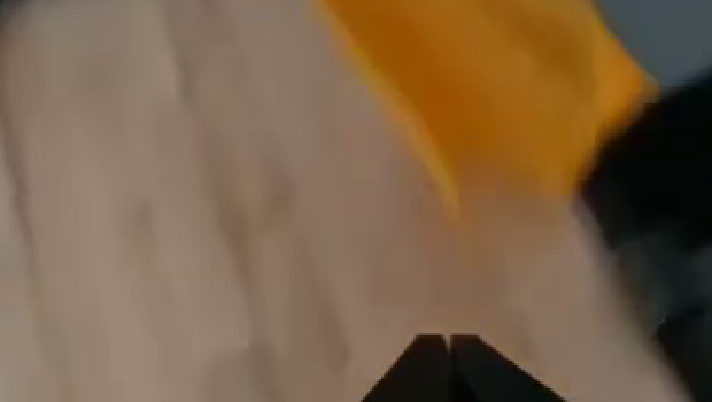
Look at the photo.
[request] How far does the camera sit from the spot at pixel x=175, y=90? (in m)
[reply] 0.518 meters.
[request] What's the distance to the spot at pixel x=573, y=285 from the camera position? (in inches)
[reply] 15.6 inches.
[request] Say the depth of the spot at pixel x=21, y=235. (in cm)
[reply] 50.6 centimeters.
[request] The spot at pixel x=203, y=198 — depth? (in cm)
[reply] 47.9 centimeters.
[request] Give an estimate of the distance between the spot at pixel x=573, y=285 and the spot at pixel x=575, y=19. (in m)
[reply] 0.271 meters.
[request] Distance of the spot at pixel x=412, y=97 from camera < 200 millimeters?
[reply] Yep.
